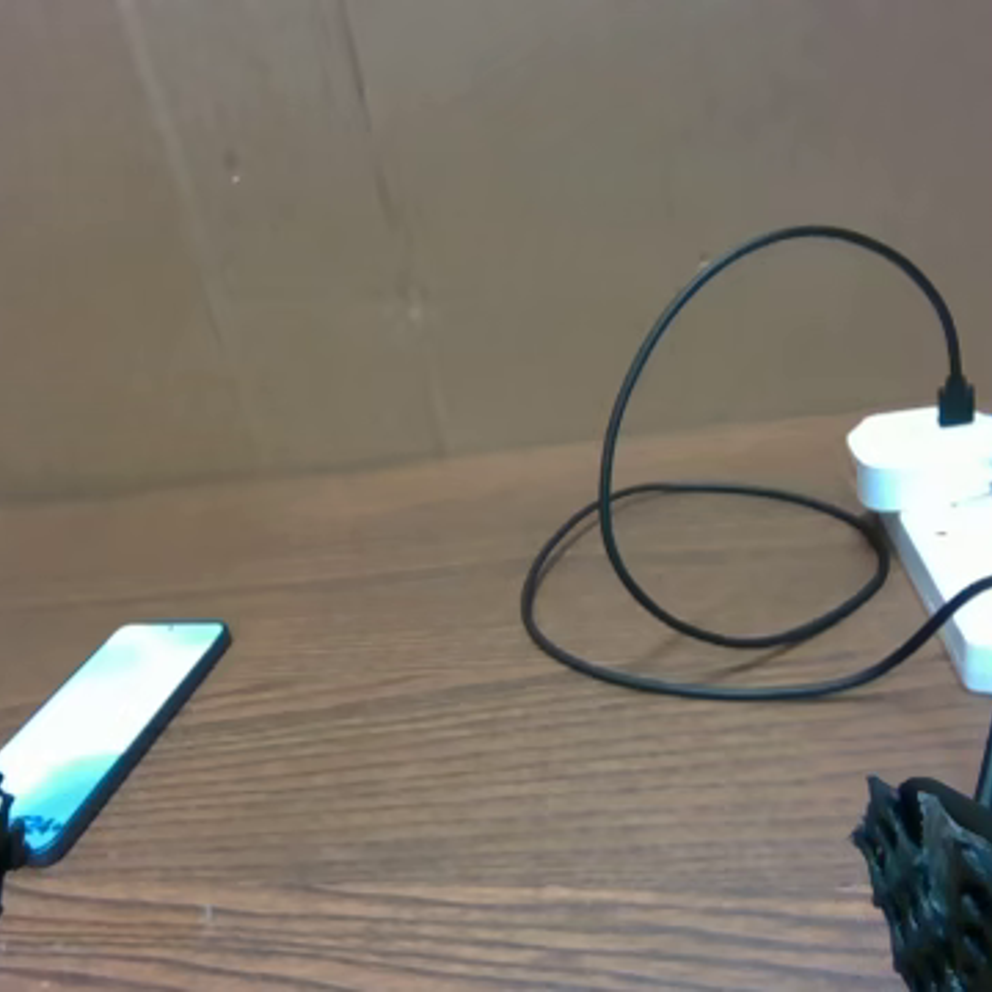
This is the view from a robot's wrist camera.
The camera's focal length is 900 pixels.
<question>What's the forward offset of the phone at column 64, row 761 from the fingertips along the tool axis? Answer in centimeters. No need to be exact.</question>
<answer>about 25 cm</answer>
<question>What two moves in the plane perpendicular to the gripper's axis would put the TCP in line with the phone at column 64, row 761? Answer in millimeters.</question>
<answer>179 mm left and 211 mm down</answer>
